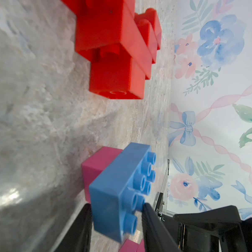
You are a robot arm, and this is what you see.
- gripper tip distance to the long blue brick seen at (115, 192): 1 inch
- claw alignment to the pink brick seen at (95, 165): Left by 1 inch, up by 1 inch
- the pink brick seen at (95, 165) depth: 4 inches
